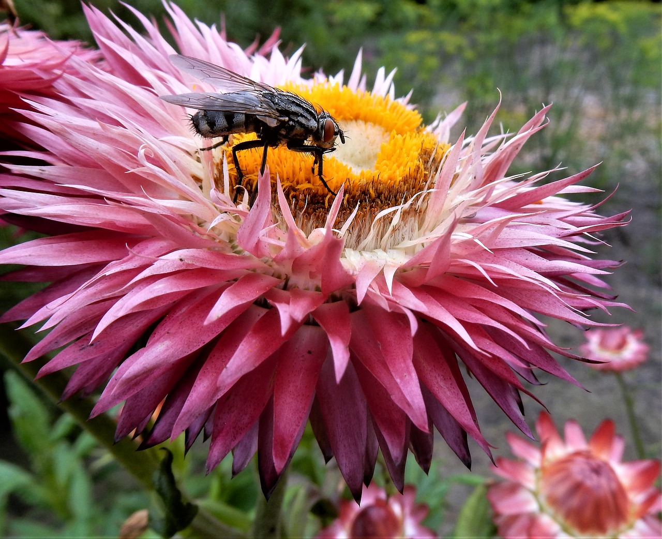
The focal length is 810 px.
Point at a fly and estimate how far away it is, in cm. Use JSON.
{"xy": [256, 115], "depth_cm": 5.3}
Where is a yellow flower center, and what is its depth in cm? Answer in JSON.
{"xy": [354, 163], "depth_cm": 5.9}
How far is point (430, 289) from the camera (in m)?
0.05
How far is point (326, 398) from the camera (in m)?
0.04
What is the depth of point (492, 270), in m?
0.05
